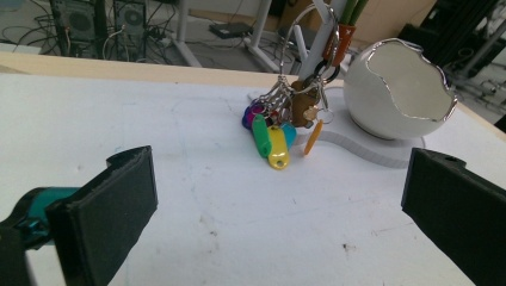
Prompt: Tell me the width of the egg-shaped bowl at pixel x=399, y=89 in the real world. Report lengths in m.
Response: ~0.13 m.

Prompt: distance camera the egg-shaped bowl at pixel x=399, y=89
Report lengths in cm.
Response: ~38 cm.

